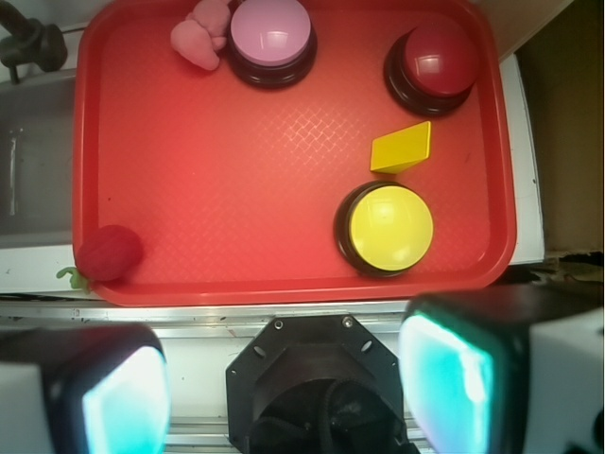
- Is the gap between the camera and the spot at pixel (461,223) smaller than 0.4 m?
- yes
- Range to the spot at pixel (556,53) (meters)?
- approx. 0.26 m
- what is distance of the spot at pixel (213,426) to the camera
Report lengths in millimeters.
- approx. 281 mm
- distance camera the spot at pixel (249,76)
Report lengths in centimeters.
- approx. 28 cm
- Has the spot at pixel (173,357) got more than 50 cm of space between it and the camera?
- no
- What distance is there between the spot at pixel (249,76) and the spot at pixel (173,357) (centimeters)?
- approx. 27 cm
